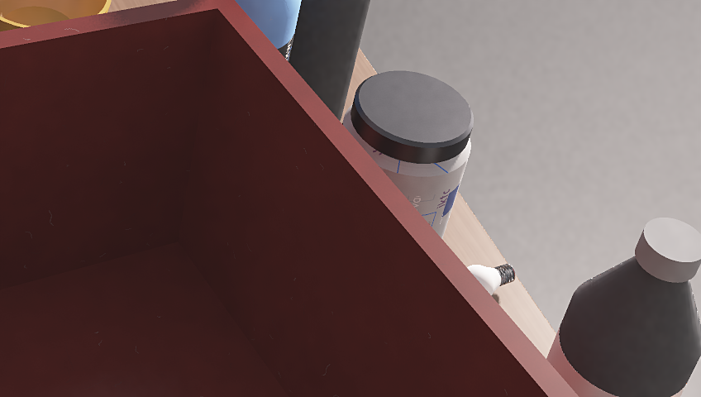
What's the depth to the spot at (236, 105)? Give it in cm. 79.7 cm.
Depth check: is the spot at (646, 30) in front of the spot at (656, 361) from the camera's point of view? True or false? False.
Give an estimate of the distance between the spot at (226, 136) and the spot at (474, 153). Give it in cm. 158.6 cm.
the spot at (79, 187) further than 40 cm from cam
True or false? True.
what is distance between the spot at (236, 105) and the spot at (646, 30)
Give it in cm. 206.2 cm.
